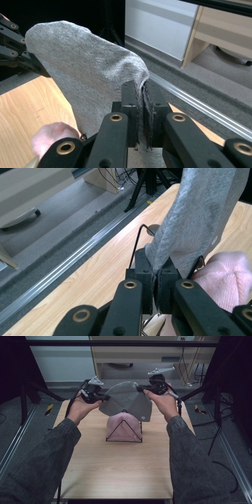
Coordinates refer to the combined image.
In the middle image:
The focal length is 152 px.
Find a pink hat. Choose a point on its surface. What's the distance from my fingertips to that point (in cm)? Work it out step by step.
Where the fingertips would meet: pixel (147, 262), depth ≈ 11.4 cm
Pink hat: pixel (227, 276), depth ≈ 14.3 cm
Forward = object depth − fingertip depth = 14.3 − 11.4 = 2.9 cm
Right of the fingertips ≈ 7.9 cm
Down from the fingertips ≈ 1.6 cm
Distance = √(forward² + right² + down²) = √(2.9² + 7.9² + 1.6²) = 8.6 cm
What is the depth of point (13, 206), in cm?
100.6
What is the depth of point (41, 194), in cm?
109.6
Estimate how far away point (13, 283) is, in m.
1.110
